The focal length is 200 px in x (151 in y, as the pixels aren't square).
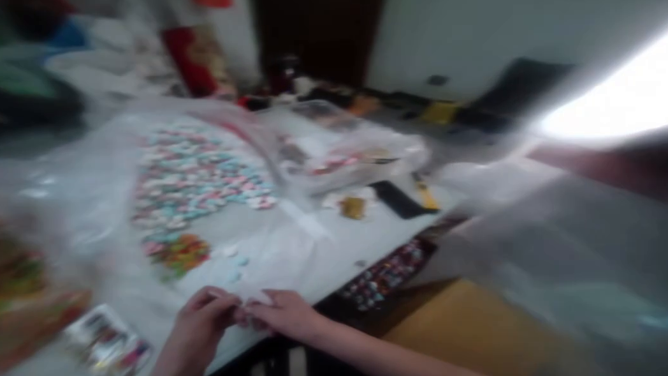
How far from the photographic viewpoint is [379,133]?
25.48 inches

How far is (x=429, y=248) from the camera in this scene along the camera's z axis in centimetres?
77.0

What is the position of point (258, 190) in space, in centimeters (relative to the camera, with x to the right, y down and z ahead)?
(-20.8, 0.9, 53.5)

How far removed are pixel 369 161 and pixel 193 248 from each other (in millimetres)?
487

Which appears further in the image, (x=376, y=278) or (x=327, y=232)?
(x=376, y=278)

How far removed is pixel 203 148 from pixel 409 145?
56.7cm

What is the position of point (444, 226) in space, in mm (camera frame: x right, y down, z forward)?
(450, 218, 922)

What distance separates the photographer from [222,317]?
0.766 ft

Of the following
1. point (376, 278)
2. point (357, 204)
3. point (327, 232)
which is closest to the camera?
point (327, 232)

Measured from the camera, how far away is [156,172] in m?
0.444

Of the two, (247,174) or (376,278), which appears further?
(376,278)

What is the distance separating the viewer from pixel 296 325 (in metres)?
0.230

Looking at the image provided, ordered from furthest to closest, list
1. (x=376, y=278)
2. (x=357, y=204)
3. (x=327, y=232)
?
(x=376, y=278) → (x=357, y=204) → (x=327, y=232)

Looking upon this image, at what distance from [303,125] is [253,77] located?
864 millimetres

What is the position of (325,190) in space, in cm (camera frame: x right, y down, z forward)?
(-2.5, 1.0, 57.7)

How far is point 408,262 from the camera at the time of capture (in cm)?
70.0

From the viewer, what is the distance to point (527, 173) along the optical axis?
2.382 m

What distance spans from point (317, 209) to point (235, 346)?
1.296ft

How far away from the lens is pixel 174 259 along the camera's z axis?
356 millimetres

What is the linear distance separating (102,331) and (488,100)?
3237mm

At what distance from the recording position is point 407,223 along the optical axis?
55.6cm

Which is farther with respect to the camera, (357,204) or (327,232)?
(357,204)

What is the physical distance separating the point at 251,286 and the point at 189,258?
0.520ft
